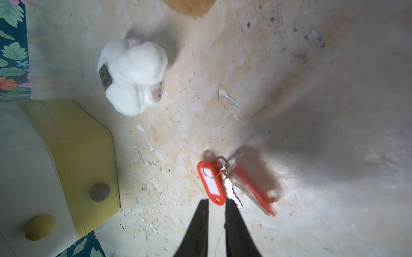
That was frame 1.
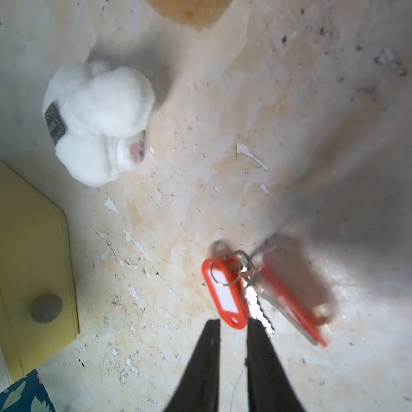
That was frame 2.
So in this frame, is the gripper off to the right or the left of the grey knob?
right
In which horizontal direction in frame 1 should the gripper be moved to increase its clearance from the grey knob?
right
